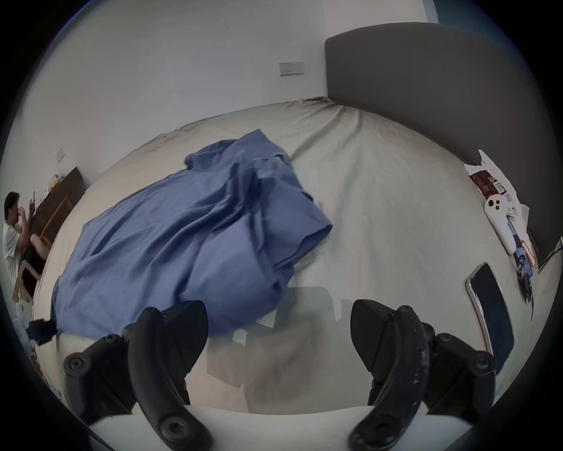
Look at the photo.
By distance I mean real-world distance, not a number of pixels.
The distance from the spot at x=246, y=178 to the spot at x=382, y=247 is 0.195 metres.
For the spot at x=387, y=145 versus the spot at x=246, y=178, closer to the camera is the spot at x=246, y=178.
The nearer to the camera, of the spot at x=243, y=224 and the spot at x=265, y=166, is the spot at x=243, y=224.
